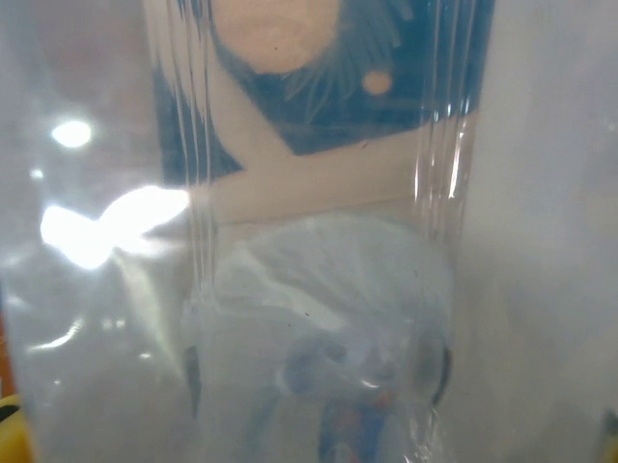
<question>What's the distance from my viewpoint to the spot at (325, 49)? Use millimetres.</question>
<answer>461</answer>
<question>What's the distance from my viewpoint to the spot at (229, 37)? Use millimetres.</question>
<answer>483</answer>
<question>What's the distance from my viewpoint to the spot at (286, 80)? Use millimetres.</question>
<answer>514</answer>
